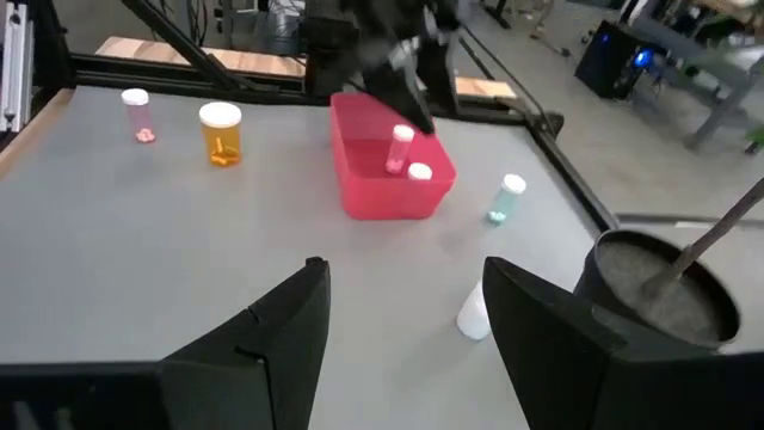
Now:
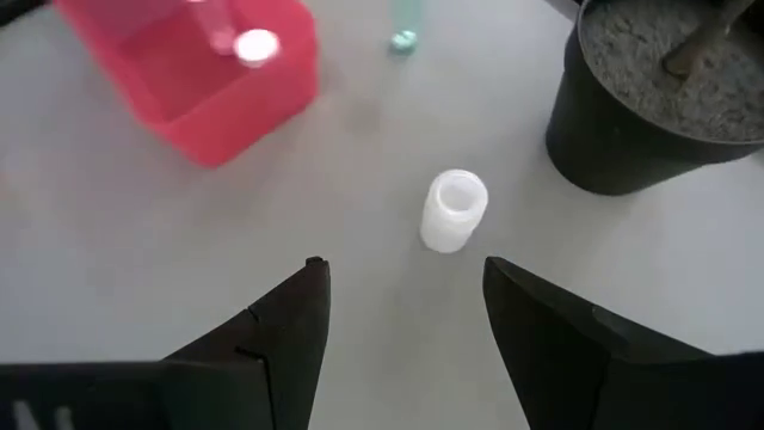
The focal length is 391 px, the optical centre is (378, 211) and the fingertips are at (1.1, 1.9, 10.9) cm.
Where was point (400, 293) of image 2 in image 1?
[428, 344]
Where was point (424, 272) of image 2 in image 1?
[450, 342]
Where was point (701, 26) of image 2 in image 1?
[664, 270]
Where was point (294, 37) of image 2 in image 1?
[440, 178]
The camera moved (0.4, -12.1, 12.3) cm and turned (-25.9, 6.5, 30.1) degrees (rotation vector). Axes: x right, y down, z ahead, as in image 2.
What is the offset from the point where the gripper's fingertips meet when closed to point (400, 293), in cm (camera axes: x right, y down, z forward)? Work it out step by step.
Same point in image 1: (428, 344)
Lens distortion: small
Corrected for the turn = (428, 344) rotated by (25.9, -6.5, -30.1) degrees = (396, 140)
Parallax in y = 140 - 293 = -153 px
Pixels from centre = 140 - 211 = -71 px
Depth = (focal length · move down - pixels from centre · move ahead) / parallax = (391 · (-12.1) - (-71) · 12.3) / (-153) = (-4731.1 - (-873.3)) / (-153) = -3857.8 / (-153) = 25.2 cm
Right of the camera = (x - centre x) · depth / focal length = (400 - 378) · 25.2 / 391 = 1.4 cm
Down from the camera = (y - centre y) · depth / focal length = (293 - 211) · 25.2 / 391 = 5.3 cm
From the fingertips = (right, down, depth) - fingertips = (1.4, 5.3, 25.2) - (1.1, 1.9, 10.9) = (0.3, 3.4, 14.3) cm
Between the fingers? no
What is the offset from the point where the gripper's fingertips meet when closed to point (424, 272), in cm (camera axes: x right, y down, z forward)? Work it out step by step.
Same point in image 1: (450, 342)
Lens distortion: small
Corrected for the turn = (450, 342) rotated by (25.9, -6.5, -30.1) degrees = (413, 127)
Parallax in y = 127 - 272 = -145 px
Pixels from centre = 127 - 211 = -84 px
Depth = (focal length · move down - pixels from centre · move ahead) / parallax = (391 · (-12.1) - (-84) · 12.3) / (-145) = (-4731.1 - (-1033.2)) / (-145) = -3697.9 / (-145) = 25.5 cm
Right of the camera = (x - centre x) · depth / focal length = (424 - 378) · 25.5 / 391 = 3.0 cm
Down from the camera = (y - centre y) · depth / focal length = (272 - 211) · 25.5 / 391 = 4.0 cm
From the fingertips = (right, down, depth) - fingertips = (3.0, 4.0, 25.5) - (1.1, 1.9, 10.9) = (1.9, 2.1, 14.6) cm
Between the fingers? no
